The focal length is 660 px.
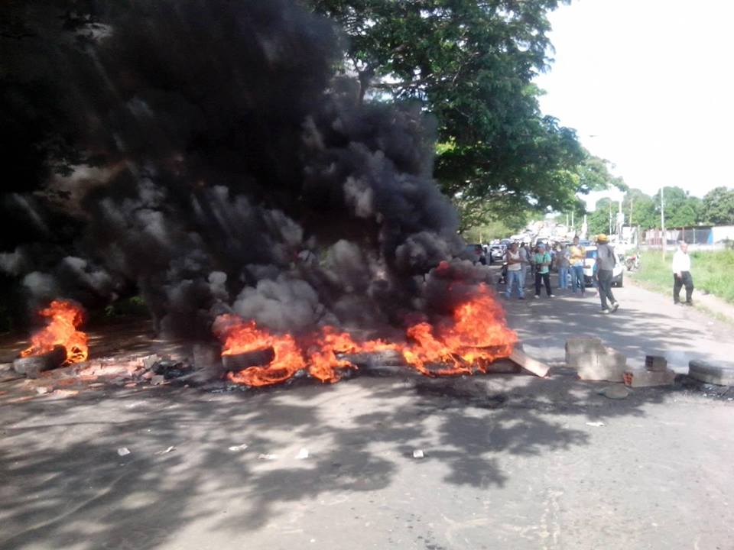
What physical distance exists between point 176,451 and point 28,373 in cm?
417

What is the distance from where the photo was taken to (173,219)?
9.95 m

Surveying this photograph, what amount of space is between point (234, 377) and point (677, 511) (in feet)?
16.7

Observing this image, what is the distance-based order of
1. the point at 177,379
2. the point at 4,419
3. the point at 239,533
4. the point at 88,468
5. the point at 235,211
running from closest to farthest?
the point at 239,533
the point at 88,468
the point at 4,419
the point at 177,379
the point at 235,211

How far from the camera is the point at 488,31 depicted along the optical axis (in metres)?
12.5

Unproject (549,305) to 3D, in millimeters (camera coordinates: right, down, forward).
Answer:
(4355, 721, 15672)

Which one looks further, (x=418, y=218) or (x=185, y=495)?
(x=418, y=218)

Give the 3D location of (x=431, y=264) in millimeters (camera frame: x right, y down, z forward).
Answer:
(850, -136, 8633)

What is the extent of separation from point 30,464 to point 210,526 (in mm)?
2031

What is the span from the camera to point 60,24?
10.5 metres

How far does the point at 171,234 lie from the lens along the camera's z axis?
31.6ft

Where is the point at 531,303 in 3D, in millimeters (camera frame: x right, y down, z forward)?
(4030, 701, 16047)

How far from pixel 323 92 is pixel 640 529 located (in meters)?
8.51

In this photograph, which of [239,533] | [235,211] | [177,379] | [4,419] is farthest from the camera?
[235,211]

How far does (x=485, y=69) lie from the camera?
12.8 metres

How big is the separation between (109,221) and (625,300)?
12.3m

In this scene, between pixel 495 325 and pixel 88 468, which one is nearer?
pixel 88 468

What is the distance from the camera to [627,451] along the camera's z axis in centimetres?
500

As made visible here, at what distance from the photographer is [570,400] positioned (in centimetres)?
648

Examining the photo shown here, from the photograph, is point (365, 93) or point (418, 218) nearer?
point (418, 218)

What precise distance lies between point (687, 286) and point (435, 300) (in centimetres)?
919

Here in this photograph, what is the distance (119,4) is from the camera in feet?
33.2

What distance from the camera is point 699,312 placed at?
45.5 feet
